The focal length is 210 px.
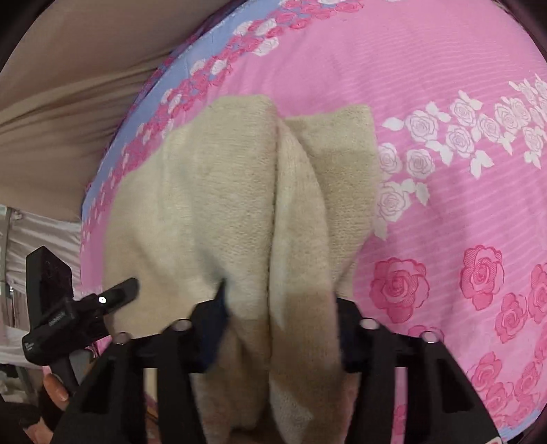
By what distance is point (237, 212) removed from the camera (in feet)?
0.325

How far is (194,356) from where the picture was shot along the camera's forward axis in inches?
2.48

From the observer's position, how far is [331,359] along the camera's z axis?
74mm

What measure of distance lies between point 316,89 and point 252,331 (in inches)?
7.15

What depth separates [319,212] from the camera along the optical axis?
0.322 feet

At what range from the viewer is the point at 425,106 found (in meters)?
0.105

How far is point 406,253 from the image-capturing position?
4.17 inches

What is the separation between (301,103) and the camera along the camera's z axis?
0.522 ft

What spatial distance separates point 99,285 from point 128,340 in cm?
53.4

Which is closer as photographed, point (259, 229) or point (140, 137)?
point (259, 229)

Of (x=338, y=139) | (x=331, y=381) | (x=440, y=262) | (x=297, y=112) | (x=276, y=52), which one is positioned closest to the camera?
(x=331, y=381)

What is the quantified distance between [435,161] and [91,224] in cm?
84.1

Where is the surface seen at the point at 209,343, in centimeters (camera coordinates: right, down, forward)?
(-2.5, 4.7, 7.1)

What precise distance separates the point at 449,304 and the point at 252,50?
1.067 ft

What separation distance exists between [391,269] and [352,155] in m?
0.070

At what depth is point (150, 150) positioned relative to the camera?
1.006ft

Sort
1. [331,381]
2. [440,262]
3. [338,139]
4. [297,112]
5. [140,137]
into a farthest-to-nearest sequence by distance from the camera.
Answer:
[140,137] > [297,112] > [338,139] > [440,262] > [331,381]

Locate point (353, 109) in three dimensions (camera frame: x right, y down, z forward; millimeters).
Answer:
(53, -76, 122)

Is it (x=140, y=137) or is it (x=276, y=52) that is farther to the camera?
(x=140, y=137)

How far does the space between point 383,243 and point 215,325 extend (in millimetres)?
101

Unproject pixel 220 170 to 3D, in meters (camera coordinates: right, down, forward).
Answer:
(-0.027, -0.027, 0.107)

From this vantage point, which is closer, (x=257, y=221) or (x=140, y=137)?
(x=257, y=221)

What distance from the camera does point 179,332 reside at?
0.225ft
